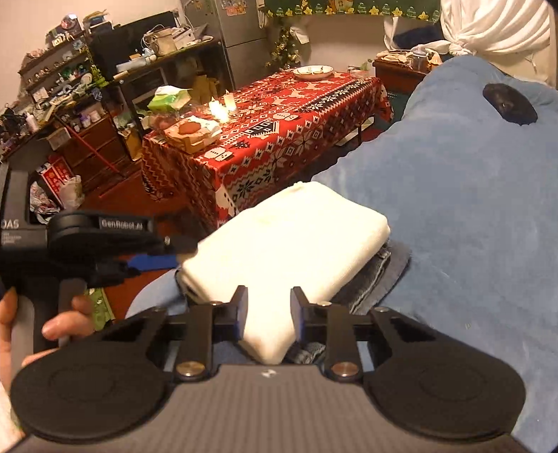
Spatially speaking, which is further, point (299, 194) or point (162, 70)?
point (162, 70)

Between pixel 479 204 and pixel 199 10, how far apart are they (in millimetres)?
2715

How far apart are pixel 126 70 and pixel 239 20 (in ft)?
3.590

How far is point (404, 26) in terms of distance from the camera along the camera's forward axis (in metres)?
1.254

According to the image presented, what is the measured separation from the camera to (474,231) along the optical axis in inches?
14.11

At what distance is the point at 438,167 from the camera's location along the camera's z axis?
48.0cm

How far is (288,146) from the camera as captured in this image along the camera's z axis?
2.610 feet

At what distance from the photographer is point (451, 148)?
52.2 cm

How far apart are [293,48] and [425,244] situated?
7.781 ft

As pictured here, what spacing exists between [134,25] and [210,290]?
261.3 centimetres

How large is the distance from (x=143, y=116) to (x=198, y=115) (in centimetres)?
146.5

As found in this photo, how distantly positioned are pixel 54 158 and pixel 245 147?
7.121 ft

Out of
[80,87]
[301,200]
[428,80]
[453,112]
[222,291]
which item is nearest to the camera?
[222,291]

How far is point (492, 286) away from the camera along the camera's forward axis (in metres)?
0.290

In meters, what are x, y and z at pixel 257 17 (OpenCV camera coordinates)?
(-0.185, -1.966, 1.892)

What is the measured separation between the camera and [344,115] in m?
0.924

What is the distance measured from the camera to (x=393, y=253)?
33.1cm

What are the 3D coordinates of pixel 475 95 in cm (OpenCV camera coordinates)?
(83.7, -55.7, 77.8)

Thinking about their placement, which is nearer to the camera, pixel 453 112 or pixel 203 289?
pixel 203 289

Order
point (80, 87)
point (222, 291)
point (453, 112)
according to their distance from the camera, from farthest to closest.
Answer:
1. point (80, 87)
2. point (453, 112)
3. point (222, 291)

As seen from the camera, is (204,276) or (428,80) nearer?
(204,276)

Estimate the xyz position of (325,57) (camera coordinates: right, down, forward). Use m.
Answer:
(0.420, -1.501, 1.959)

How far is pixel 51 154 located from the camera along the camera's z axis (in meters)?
1.645
